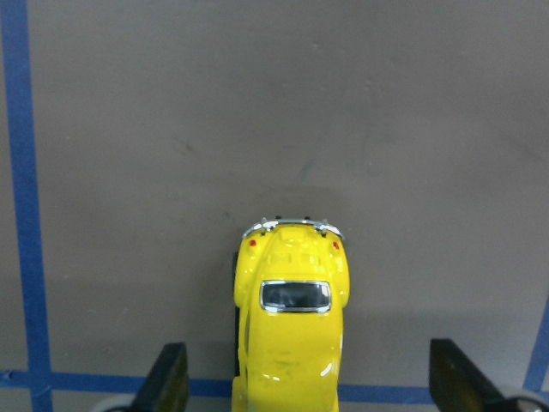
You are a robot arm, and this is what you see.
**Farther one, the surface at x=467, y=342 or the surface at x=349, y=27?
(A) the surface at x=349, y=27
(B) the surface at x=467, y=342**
B

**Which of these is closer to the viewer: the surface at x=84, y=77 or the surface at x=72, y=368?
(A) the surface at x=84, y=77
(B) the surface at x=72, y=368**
A

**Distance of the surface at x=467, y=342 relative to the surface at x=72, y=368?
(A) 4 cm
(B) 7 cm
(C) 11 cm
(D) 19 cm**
D

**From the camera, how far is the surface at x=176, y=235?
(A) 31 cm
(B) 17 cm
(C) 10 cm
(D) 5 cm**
B

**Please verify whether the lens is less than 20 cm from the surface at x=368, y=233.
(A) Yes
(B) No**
A

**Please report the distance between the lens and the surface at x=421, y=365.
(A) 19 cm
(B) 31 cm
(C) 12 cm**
A

